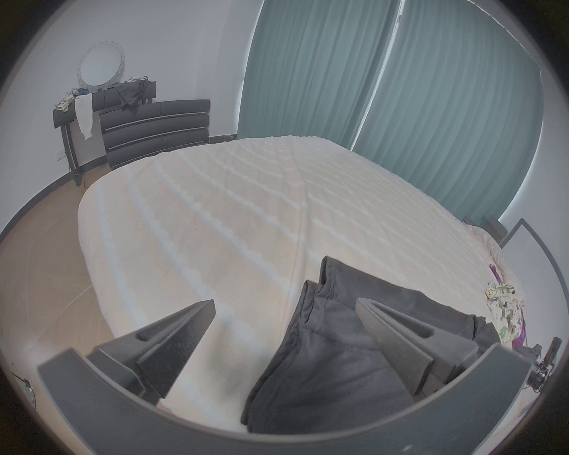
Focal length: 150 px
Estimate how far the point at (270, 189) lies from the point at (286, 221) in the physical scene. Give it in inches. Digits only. 4.1
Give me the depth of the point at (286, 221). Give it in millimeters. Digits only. 274
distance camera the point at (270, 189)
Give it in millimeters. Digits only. 340
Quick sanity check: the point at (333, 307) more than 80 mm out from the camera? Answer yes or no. Yes
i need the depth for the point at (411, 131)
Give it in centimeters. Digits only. 97.3
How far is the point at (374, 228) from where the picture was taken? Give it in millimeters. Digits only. 332
